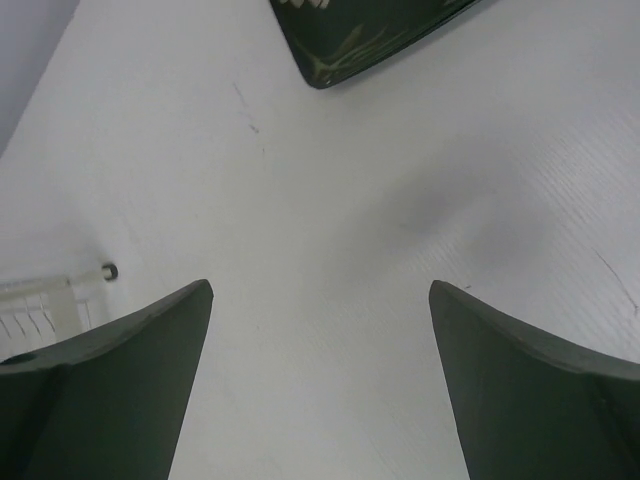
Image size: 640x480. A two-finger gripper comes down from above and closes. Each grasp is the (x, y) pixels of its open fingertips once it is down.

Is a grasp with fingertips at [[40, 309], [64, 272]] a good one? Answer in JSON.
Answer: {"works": true}

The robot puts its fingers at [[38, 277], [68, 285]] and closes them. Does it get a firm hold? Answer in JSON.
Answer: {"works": true}

